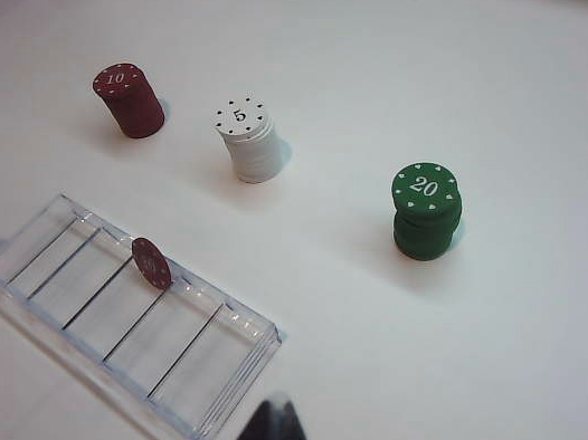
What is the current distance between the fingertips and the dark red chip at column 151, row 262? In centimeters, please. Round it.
26
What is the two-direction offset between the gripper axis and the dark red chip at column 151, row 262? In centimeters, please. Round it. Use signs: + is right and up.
(-11, -13)
